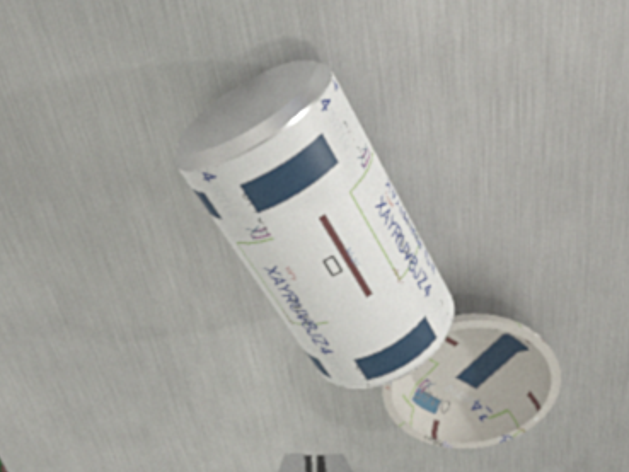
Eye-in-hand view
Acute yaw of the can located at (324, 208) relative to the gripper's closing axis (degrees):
60
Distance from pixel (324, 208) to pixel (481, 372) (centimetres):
16.2
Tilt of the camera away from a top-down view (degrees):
32
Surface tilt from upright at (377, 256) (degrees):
52
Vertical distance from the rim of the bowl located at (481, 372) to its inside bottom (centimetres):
1.6
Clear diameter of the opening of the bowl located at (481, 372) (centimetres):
7.6
